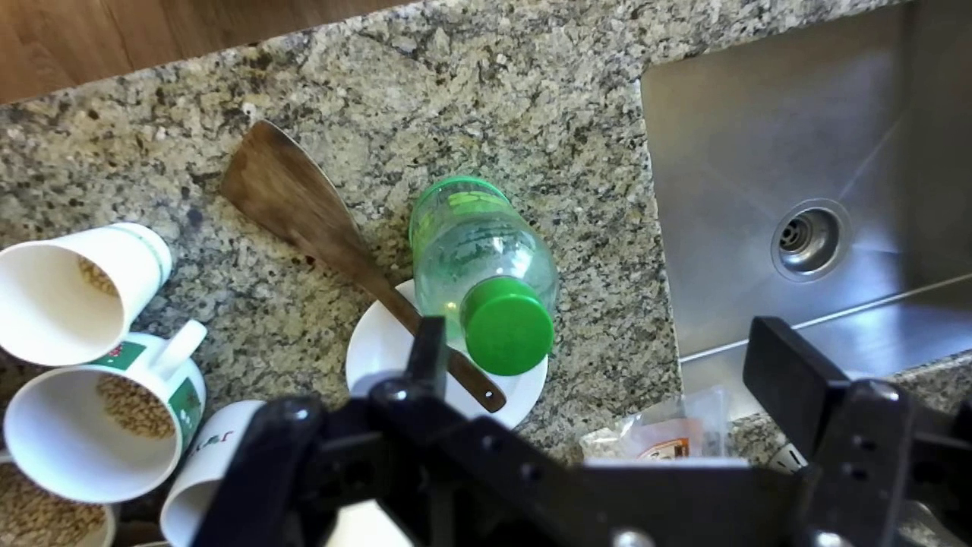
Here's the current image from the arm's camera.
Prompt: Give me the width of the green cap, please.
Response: about 4.0 centimeters

